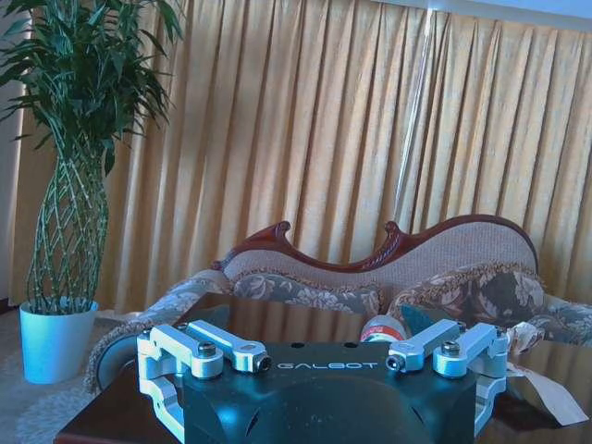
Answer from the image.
What distance separates the spot at <163, 45> from the camera? [cm] approx. 234 cm
How much more distant from the viewpoint is the spot at <422, 207> than the spot at <500, 426>? [cm] approx. 206 cm
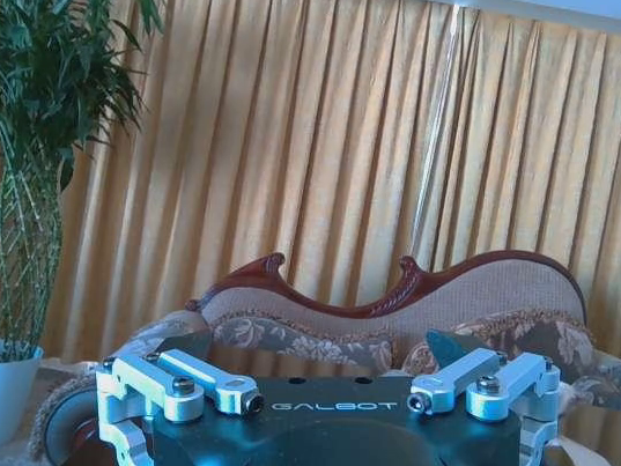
What distance separates the spot at <584, 450> from the camera? [cm] approx. 51 cm
